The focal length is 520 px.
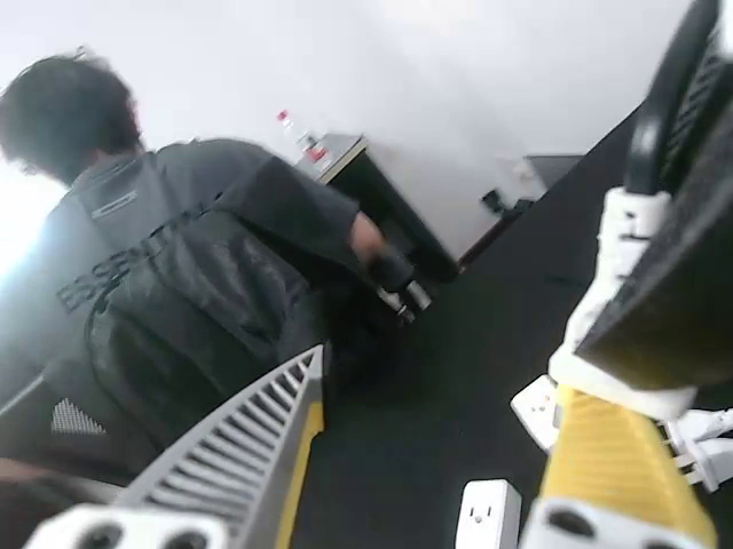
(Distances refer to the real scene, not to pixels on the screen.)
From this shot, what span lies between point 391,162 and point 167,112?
764 mm

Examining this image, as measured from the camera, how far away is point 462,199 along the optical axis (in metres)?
1.950

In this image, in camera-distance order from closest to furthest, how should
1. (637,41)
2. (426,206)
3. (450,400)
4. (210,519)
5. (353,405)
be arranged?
(210,519) < (450,400) < (353,405) < (637,41) < (426,206)

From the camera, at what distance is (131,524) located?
0.072 metres

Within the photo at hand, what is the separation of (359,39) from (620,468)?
175.7cm

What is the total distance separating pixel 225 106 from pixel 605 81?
1.144m

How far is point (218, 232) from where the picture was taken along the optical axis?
1.744 ft

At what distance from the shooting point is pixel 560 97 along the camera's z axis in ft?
4.175

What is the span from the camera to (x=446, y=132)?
1.831 metres

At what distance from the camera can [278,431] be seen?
3.82 inches

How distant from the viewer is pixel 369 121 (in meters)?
1.783

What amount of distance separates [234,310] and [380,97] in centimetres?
139.0

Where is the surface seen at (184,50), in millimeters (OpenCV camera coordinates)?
(-557, -701, 1617)

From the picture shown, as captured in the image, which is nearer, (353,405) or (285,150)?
(353,405)

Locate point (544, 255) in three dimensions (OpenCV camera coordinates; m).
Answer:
(0.171, -0.019, 0.491)

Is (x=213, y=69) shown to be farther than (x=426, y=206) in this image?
No

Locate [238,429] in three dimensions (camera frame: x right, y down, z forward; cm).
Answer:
(-2.3, 2.8, 9.6)

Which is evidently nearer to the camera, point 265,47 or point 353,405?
point 353,405

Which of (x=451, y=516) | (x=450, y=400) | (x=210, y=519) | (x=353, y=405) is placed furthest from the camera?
(x=353, y=405)

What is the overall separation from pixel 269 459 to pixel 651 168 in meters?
0.087

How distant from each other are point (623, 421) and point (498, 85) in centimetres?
148.5

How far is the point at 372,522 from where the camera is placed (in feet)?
1.380

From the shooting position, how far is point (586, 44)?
1063 mm
